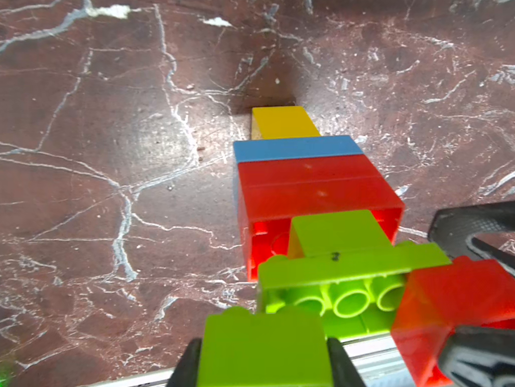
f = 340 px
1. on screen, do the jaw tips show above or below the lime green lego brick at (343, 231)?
Below.
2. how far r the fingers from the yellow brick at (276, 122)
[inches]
4.7 in.
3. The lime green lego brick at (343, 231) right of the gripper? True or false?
True.
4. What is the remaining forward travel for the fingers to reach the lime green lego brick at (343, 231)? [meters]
0.034 m.
